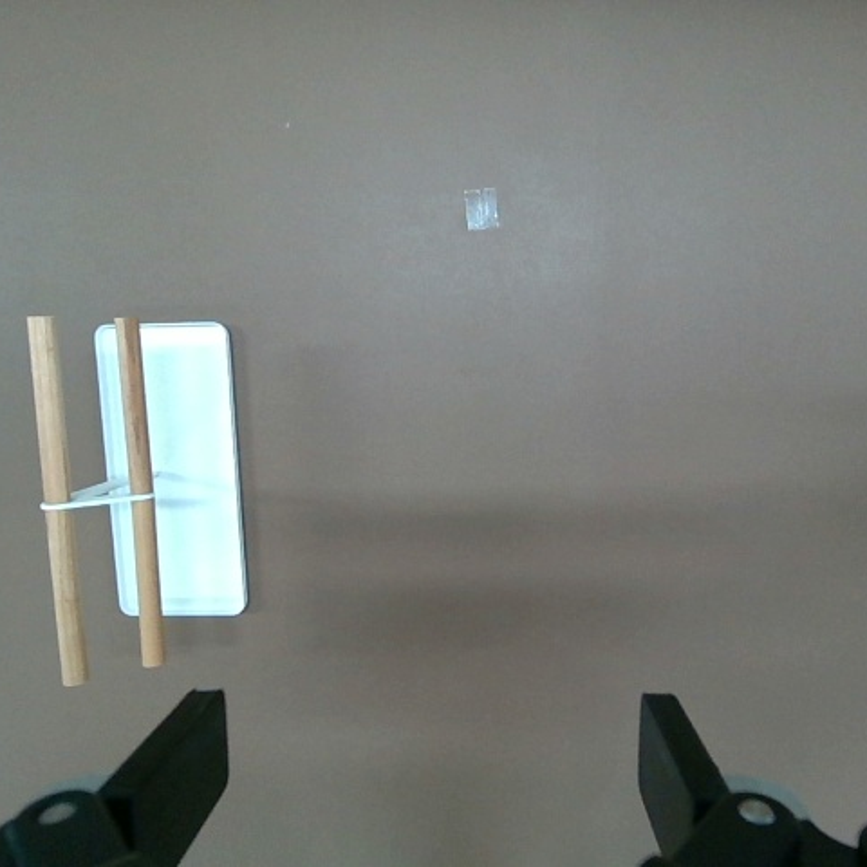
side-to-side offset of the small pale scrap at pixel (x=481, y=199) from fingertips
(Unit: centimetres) right 1.0 centimetres
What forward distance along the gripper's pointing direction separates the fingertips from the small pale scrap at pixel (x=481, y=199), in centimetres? 39.2 centimetres
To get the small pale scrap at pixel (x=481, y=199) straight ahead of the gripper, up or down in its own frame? up
